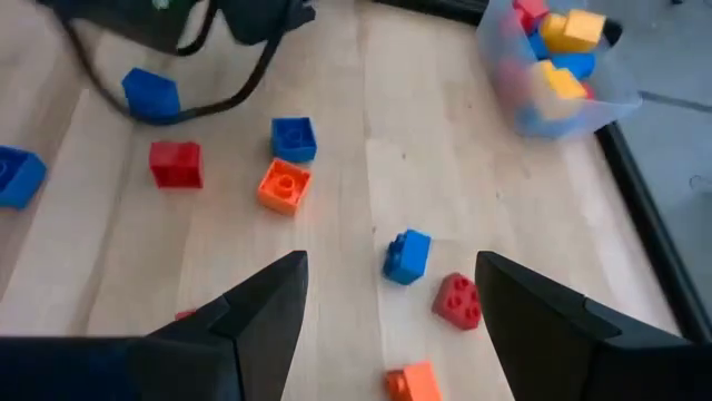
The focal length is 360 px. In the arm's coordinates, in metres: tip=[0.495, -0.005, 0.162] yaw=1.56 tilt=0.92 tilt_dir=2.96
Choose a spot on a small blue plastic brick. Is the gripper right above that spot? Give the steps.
Small blue plastic brick: at (406, 257)
Going straight down, the gripper lands at: (320, 350)
Error right in the picture ≈ 0.055 m
Error up in the picture ≈ 0.060 m
Picture right, in the arm's axes = (cos(yaw), sin(yaw)) = (cos(1.56), sin(1.56)) = (0.011, 1.000)
Picture up, in the arm's axes = (-sin(yaw), cos(yaw)) = (-1.000, 0.011)
Move = error right × picture right + error up × picture up = 0.055 × (0.011, 1.000) + 0.060 × (-1.000, 0.011) = (-0.059, 0.056) m
Goal = tip + move = (0.495, -0.005) + (-0.059, 0.056) = (0.436, 0.051) m
Length of the move = √((-0.059)² + 0.056²) = 0.081 m
Lined up (within 0.02 m)? 0.081 ≥ 0.02, so no
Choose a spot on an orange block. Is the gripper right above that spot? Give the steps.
Orange block: at (285, 182)
Going straight down, the gripper lands at: (320, 350)
Error right in the picture ≈ -0.037 m
Error up in the picture ≈ 0.115 m
Picture right, in the arm's axes = (cos(yaw), sin(yaw)) = (cos(1.56), sin(1.56)) = (0.011, 1.000)
Picture up, in the arm's axes = (-sin(yaw), cos(yaw)) = (-1.000, 0.011)
Move = error right × picture right + error up × picture up = -0.037 × (0.011, 1.000) + 0.115 × (-1.000, 0.011) = (-0.115, -0.036) m
Goal = tip + move = (0.495, -0.005) + (-0.115, -0.036) = (0.380, -0.041) m
Length of the move = √((-0.115)² + (-0.036)²) = 0.121 m
Lined up (within 0.02 m)? 0.121 ≥ 0.02, so no
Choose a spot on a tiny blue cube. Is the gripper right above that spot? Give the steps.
Tiny blue cube: at (23, 168)
Going straight down, the gripper lands at: (320, 350)
Error right in the picture ≈ -0.199 m
Error up in the picture ≈ 0.093 m
Picture right, in the arm's axes = (cos(yaw), sin(yaw)) = (cos(1.56), sin(1.56)) = (0.011, 1.000)
Picture up, in the arm's axes = (-sin(yaw), cos(yaw)) = (-1.000, 0.011)
Move = error right × picture right + error up × picture up = -0.199 × (0.011, 1.000) + 0.093 × (-1.000, 0.011) = (-0.095, -0.198) m
Goal = tip + move = (0.495, -0.005) + (-0.095, -0.198) = (0.400, -0.203) m
Length of the move = √((-0.095)² + (-0.198)²) = 0.220 m
Lined up (within 0.02 m)? 0.220 ≥ 0.02, so no
